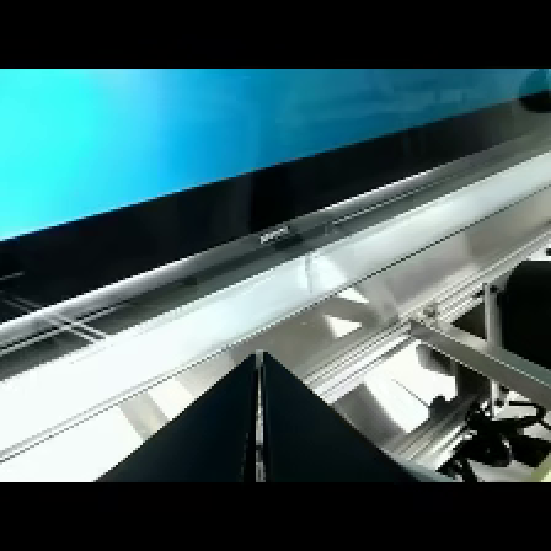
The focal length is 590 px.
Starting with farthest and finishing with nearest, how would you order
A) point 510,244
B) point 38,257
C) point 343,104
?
point 510,244 > point 343,104 > point 38,257

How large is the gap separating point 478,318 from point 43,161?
44.8 cm

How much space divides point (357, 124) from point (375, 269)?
0.395 feet

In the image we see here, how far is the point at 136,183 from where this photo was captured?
35.6cm

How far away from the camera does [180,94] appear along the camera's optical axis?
0.36 metres

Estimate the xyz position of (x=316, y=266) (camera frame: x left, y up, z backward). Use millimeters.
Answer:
(-45, 14, -449)

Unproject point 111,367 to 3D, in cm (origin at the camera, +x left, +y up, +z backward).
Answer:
(8.4, -4.8, -34.4)

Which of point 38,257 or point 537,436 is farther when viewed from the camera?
point 537,436

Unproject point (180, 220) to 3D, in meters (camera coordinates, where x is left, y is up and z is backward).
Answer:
(0.049, 0.042, -0.384)

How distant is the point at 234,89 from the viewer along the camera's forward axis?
0.39m

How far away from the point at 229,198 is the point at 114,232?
90mm

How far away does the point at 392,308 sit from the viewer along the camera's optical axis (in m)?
0.53

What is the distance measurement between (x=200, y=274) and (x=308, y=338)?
0.11 metres

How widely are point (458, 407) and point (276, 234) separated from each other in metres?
0.31

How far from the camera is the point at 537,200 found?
68.8cm

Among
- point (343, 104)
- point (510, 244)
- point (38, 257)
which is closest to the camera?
point (38, 257)

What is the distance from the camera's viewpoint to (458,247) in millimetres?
587

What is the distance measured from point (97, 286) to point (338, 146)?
8.95 inches

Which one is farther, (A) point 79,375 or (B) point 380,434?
(B) point 380,434

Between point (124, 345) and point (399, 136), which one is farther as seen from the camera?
point (399, 136)

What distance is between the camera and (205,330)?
1.266 feet

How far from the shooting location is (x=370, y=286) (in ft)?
1.65

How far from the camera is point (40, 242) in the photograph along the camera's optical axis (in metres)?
0.32
